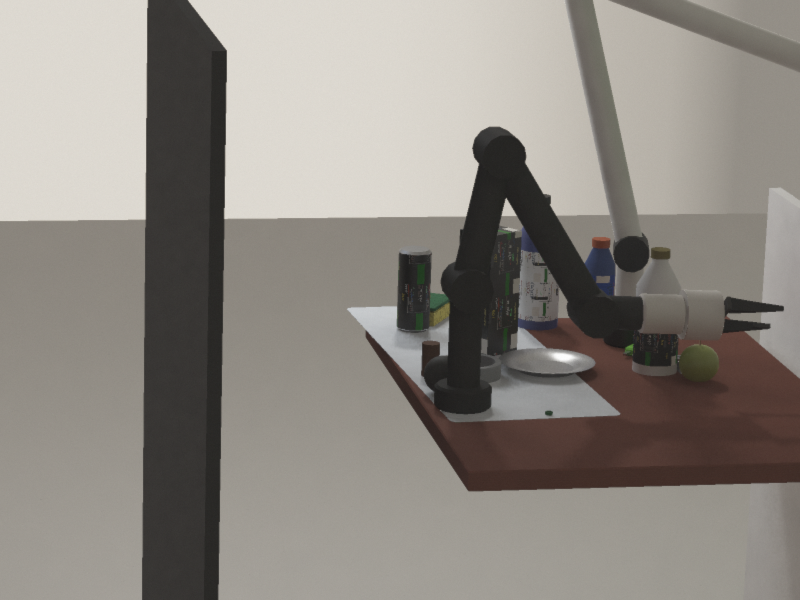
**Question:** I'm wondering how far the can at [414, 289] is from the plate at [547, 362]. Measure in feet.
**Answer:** 0.9

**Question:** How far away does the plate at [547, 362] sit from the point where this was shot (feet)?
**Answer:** 14.7

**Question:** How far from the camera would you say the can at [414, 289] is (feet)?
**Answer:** 15.2

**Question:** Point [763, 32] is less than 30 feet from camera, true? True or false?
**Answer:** true

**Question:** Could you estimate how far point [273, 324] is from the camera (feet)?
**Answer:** 25.3

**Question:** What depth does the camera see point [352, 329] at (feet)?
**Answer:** 25.3

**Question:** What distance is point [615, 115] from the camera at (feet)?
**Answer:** 14.8

